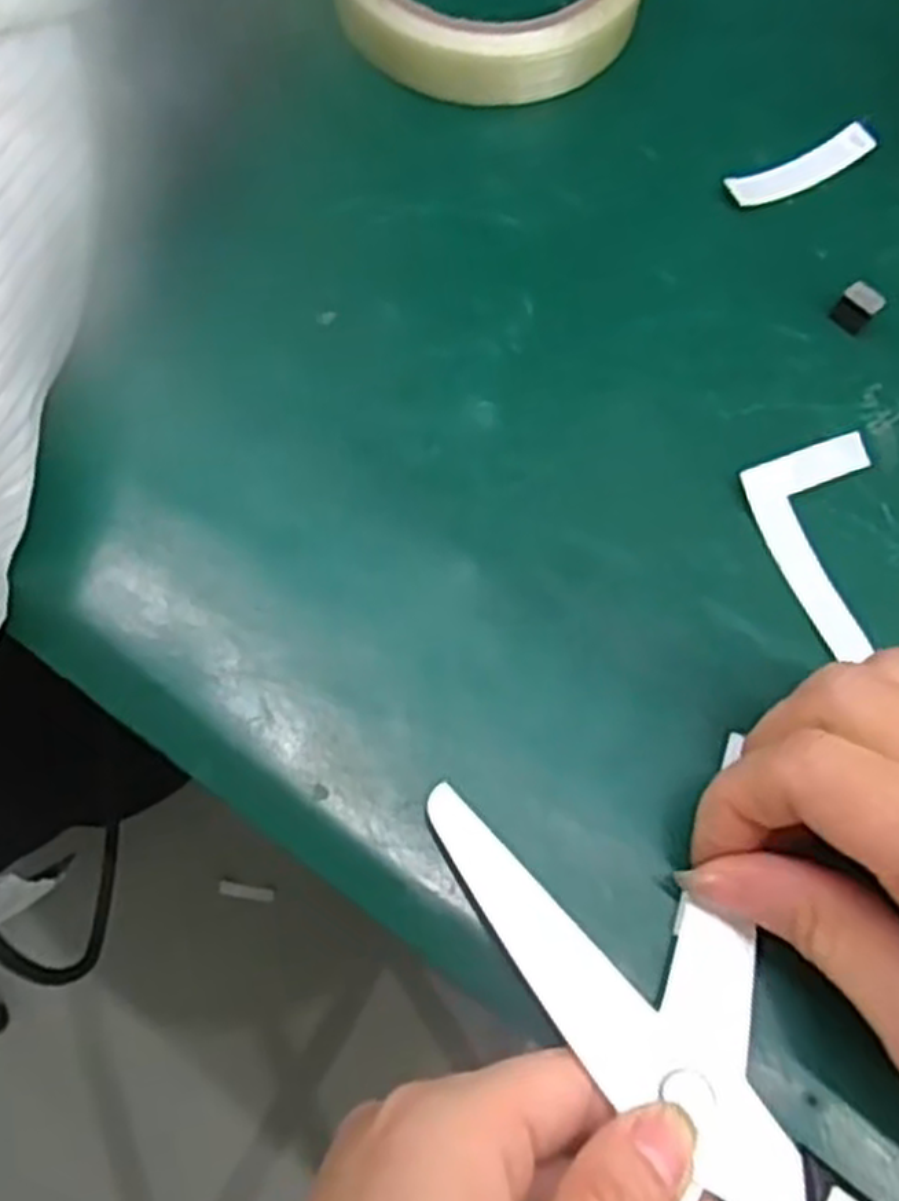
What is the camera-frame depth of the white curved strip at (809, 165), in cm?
30.5
